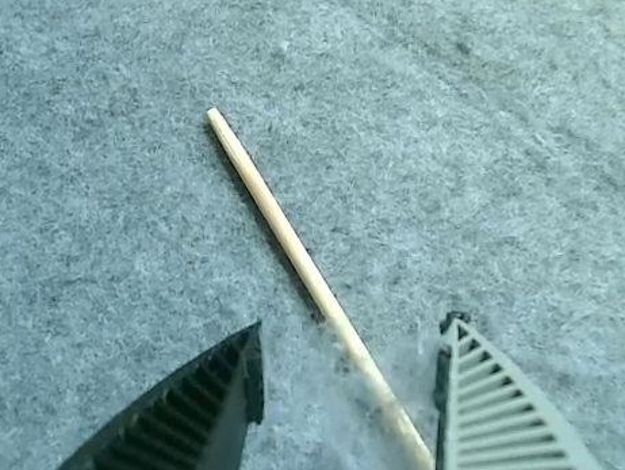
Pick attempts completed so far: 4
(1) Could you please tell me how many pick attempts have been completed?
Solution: 4 pick attempts
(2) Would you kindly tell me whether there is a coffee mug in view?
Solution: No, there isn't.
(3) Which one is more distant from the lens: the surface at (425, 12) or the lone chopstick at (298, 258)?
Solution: the surface at (425, 12)
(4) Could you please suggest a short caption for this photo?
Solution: Slender stick on a felt-like surface
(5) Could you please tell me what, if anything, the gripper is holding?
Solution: The gripper does not appear to be holding anything, as its jaws are open.
